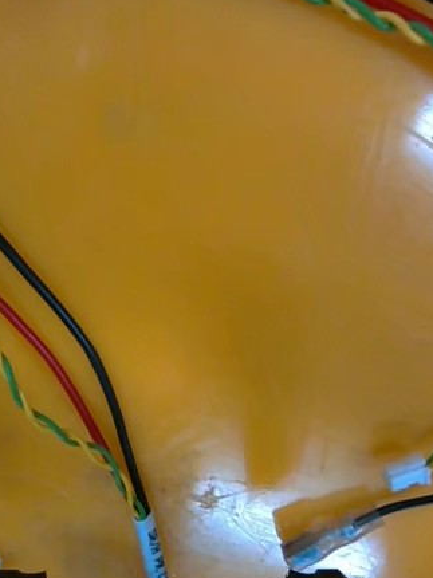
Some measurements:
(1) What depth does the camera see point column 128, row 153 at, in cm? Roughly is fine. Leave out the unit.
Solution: 9
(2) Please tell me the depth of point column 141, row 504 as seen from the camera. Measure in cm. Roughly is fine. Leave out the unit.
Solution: 11
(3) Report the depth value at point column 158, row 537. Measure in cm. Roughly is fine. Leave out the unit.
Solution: 11
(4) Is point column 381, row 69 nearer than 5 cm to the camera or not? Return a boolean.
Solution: False
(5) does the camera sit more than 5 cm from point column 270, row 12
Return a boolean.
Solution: True
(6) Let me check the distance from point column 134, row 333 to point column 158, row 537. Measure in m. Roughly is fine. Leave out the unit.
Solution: 0.05
